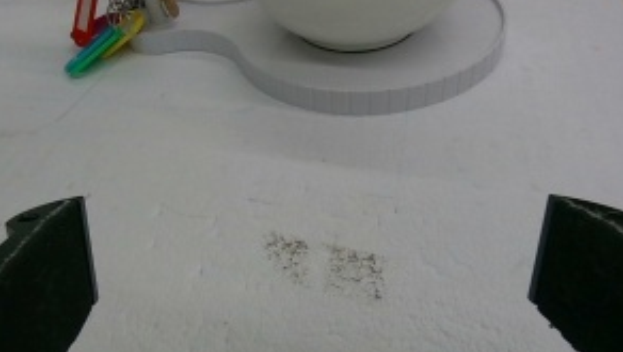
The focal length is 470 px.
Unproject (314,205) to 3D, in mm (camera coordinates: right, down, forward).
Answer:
(1, 14, 211)

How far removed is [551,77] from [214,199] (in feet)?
0.639

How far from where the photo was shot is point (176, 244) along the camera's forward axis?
0.650 feet

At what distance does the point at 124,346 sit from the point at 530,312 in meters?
0.147

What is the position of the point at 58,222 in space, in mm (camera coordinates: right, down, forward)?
(-46, 8, 79)

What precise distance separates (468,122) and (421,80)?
0.108ft

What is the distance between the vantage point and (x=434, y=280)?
0.593 feet

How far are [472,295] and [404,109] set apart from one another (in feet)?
0.371

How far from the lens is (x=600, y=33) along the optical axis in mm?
298

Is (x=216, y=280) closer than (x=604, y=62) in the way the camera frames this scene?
Yes

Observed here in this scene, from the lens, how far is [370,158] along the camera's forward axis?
0.758 feet

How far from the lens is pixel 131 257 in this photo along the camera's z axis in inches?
7.66

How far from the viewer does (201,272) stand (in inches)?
7.37

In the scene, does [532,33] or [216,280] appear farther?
[532,33]

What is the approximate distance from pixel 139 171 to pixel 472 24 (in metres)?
0.212

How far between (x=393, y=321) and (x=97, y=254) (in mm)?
129

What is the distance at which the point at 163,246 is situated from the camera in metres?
0.198

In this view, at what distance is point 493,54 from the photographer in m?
0.274

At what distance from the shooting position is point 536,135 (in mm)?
237

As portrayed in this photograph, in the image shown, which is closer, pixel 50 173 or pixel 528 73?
pixel 50 173

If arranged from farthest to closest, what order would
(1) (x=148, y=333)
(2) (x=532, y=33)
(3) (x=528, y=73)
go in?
(2) (x=532, y=33) > (3) (x=528, y=73) > (1) (x=148, y=333)

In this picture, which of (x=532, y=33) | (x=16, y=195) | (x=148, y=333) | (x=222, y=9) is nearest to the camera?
(x=148, y=333)

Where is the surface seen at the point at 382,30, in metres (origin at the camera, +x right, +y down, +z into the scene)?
(0.036, -0.075, 0.248)
